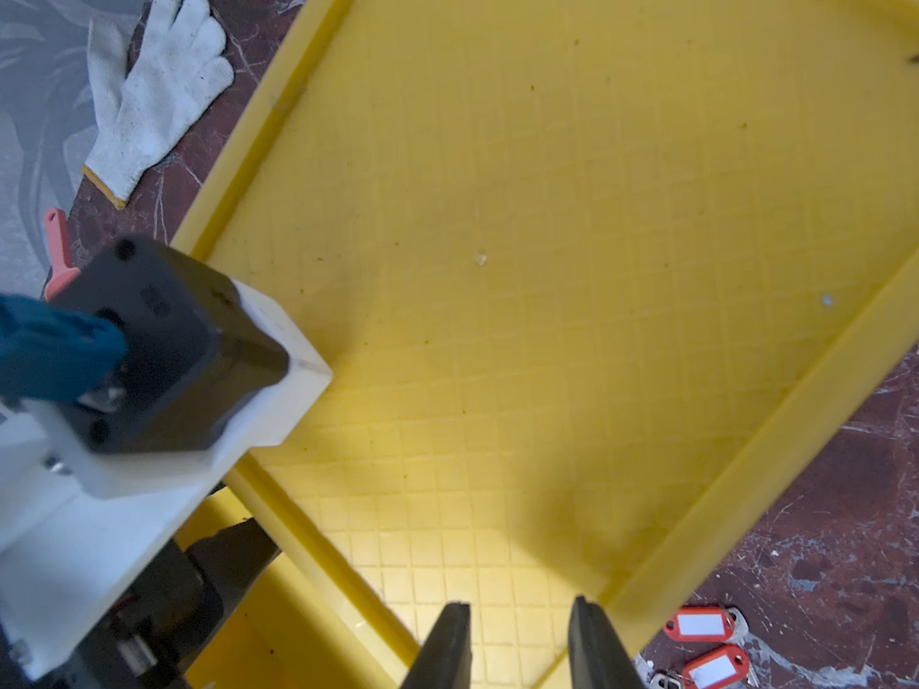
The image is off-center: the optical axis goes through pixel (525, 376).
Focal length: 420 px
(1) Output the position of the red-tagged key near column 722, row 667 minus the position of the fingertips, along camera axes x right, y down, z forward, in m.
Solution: (0.147, 0.143, 0.208)
